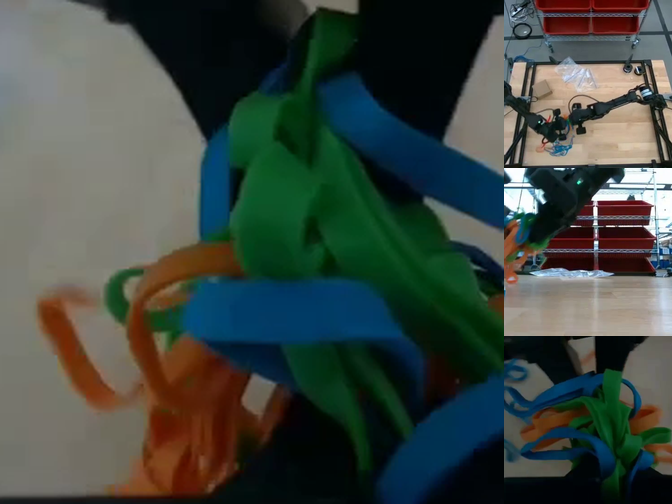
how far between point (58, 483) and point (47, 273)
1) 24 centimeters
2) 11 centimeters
2
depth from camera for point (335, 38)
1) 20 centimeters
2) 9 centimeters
2
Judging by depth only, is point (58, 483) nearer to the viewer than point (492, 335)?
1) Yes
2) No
2
